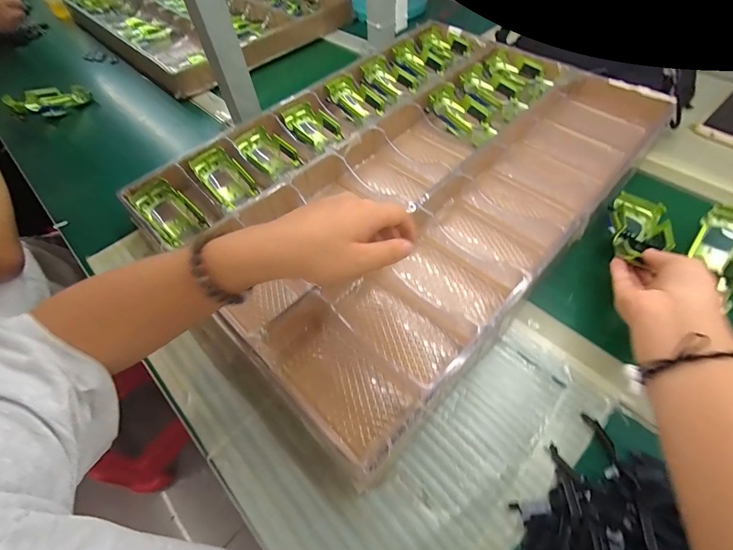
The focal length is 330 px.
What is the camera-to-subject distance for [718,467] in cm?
20.0

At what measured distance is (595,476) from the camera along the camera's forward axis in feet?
0.929

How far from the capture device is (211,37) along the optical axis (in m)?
0.442

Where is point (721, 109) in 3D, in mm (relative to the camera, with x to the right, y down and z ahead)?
(562, -262, 528)

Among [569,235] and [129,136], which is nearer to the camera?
[569,235]

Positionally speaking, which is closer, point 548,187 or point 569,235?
point 569,235

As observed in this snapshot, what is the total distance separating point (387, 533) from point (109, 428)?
24.2cm

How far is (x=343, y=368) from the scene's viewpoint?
1.127 feet

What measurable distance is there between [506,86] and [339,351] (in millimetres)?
501

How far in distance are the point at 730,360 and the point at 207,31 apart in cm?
62.3

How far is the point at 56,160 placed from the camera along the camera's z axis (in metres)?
0.648

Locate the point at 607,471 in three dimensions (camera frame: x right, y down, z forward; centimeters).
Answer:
(20.3, 16.6, 28.3)

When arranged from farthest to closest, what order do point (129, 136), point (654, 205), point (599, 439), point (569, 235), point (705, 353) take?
point (129, 136) > point (654, 205) > point (569, 235) > point (599, 439) > point (705, 353)

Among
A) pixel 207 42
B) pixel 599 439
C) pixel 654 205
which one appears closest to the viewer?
pixel 599 439

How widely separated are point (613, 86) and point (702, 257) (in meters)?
0.290

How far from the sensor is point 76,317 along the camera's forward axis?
24.4cm

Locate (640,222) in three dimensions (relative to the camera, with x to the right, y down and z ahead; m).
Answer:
(0.338, -0.065, 0.411)

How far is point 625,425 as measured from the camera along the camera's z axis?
303 millimetres

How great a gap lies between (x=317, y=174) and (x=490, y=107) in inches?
11.97

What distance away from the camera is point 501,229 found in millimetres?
424

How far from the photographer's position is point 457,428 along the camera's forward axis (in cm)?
30.8

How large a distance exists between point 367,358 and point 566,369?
0.650 feet

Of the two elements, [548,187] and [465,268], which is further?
[548,187]
